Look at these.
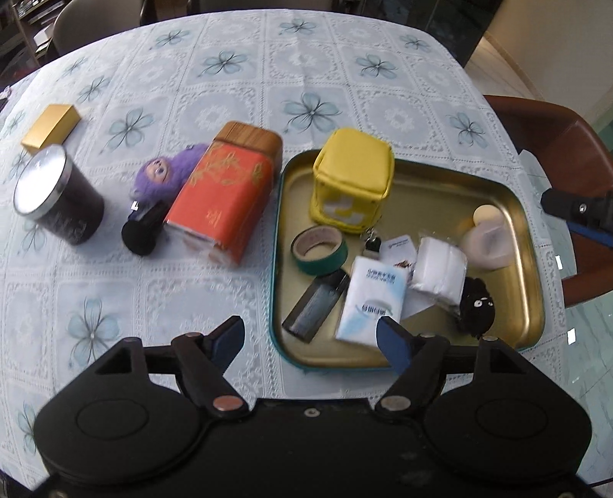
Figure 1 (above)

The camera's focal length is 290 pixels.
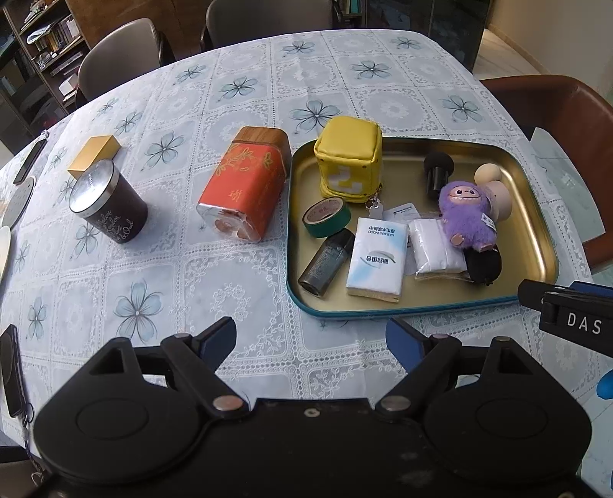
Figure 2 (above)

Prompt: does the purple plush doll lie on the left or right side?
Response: Right

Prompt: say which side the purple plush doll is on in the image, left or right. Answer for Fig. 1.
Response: Left

